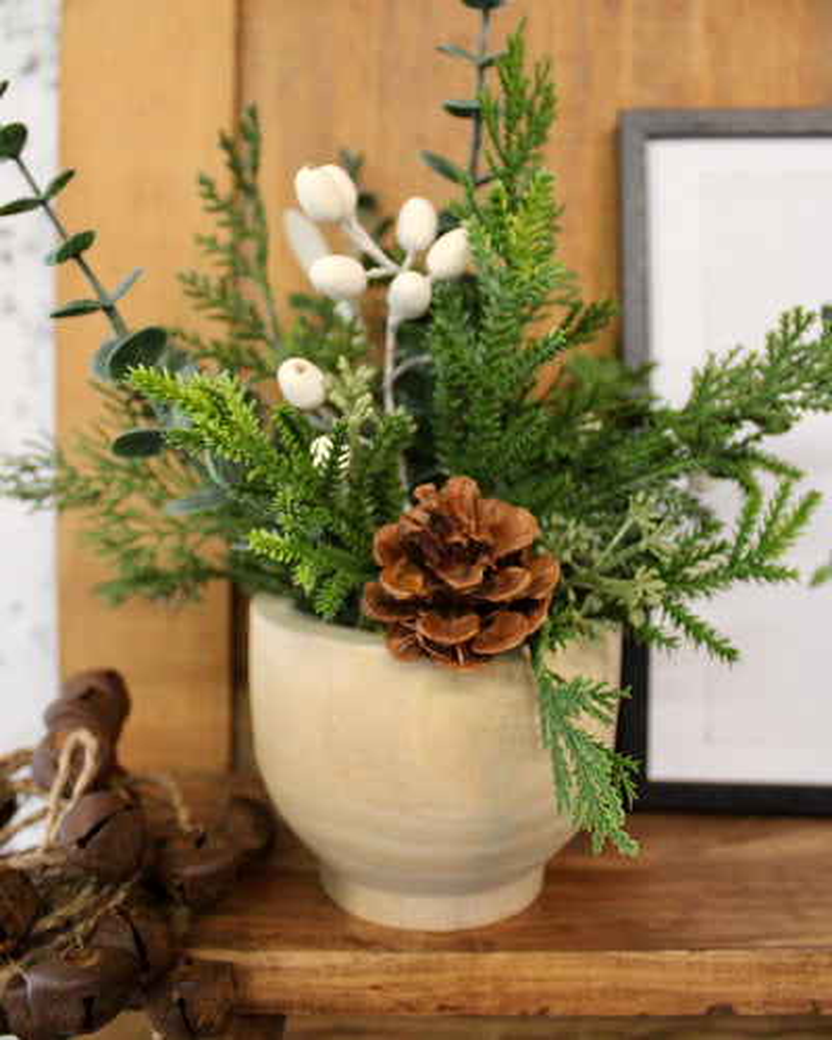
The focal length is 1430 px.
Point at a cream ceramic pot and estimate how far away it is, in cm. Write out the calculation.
Pixel: (408, 770)
Edges: (250, 645), (541, 874)
Size in the image = sqrt((541 - 250)^2 + (874 - 645)^2) = 370 px
Actual size ≈ 12.3 cm
Depth = focal length * actual size / size in the image = 1430 * 12.3 / 370 = 47.5 cm
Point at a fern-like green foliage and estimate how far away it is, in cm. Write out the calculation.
Pixel: (296, 477)
Edges: (140, 369), (375, 566)
Size in the image = sqrt((375 - 140)^2 + (566 - 369)^2) = 307 px
Actual size ≈ 9.8 cm
Depth = focal length * actual size / size in the image = 1430 * 9.8 / 307 = 45.6 cm
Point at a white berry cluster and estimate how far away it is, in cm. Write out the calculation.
Pixel: (354, 275)
Edges: (319, 406), (410, 198)
Size in the image = sqrt((410 - 319)^2 + (406 - 198)^2) = 227 px
Actual size ≈ 7.6 cm
Depth = focal length * actual size / size in the image = 1430 * 7.6 / 227 = 47.9 cm
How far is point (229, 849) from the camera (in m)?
0.512
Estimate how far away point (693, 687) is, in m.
0.606
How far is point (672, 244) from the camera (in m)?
0.600
